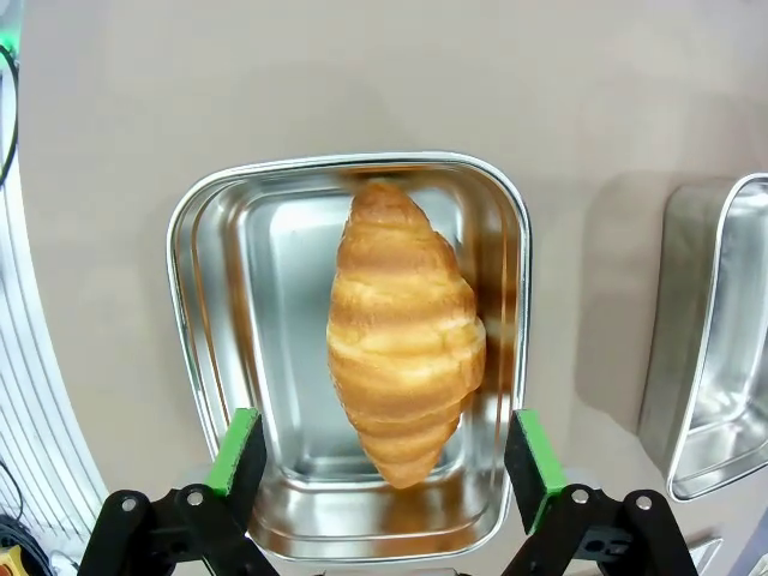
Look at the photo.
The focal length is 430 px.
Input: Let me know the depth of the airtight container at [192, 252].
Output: Roughly 14.9 centimeters.
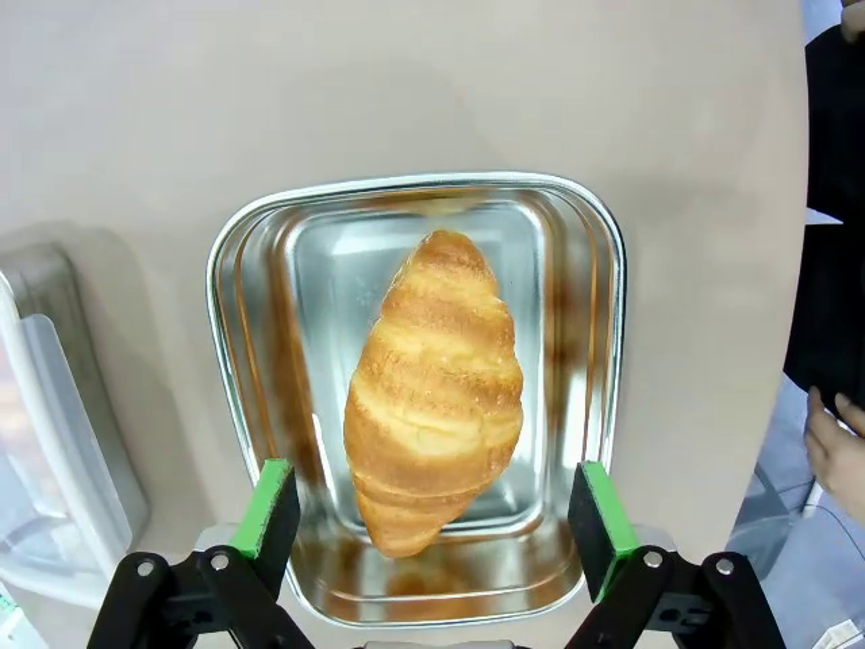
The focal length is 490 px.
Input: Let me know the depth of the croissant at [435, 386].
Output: Roughly 15.8 centimeters.
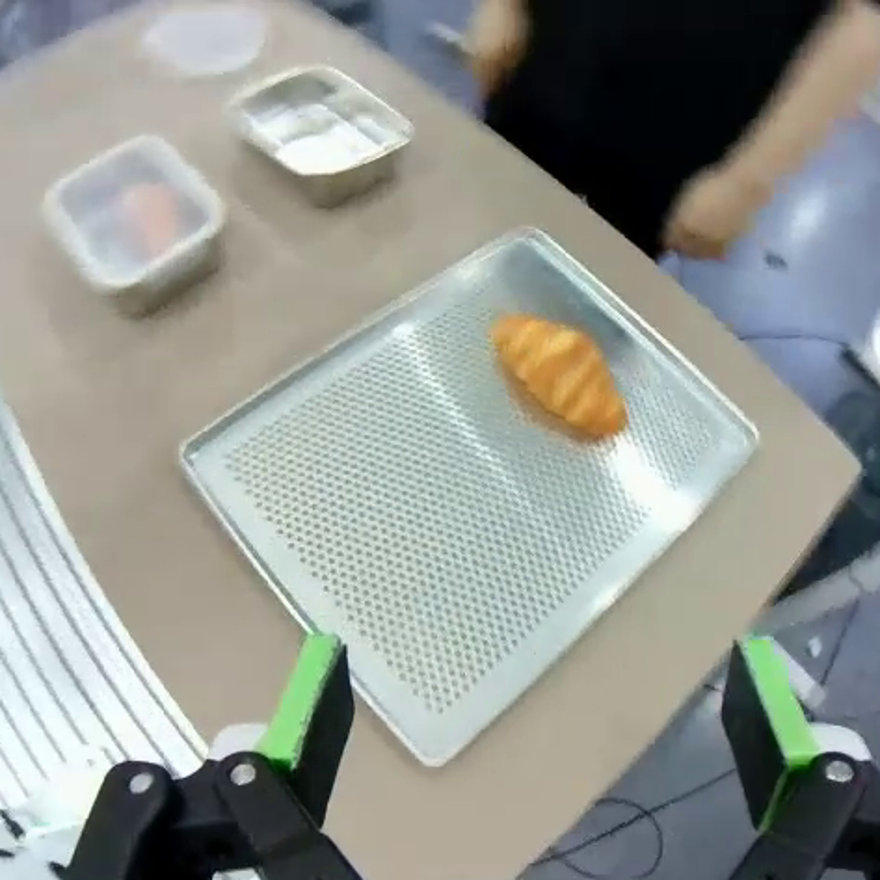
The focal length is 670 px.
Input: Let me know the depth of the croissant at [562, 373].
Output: Roughly 53.9 centimeters.
